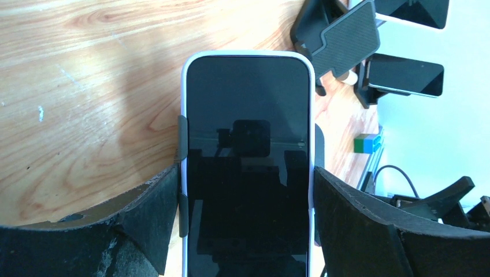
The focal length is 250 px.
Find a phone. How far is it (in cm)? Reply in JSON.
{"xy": [247, 164], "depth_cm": 14.3}
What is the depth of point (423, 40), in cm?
61.2
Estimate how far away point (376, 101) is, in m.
0.584
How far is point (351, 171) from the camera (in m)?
0.537
